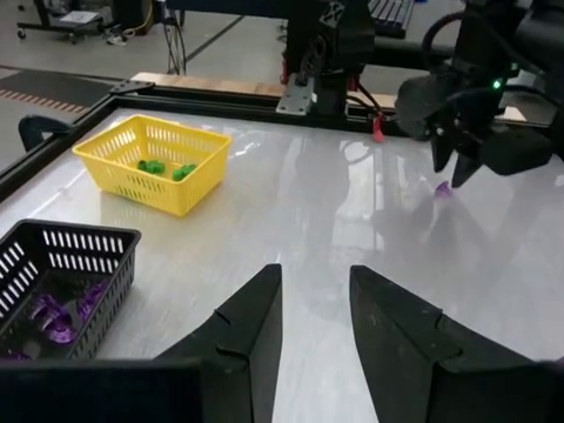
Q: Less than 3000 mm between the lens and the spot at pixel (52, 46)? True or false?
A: False.
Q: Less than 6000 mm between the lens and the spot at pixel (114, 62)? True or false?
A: True.
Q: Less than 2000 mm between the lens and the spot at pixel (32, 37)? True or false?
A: False.
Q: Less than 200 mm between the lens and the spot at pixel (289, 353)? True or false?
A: False.
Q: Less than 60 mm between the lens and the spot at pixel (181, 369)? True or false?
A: True.
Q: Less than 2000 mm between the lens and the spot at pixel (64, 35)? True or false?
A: False.
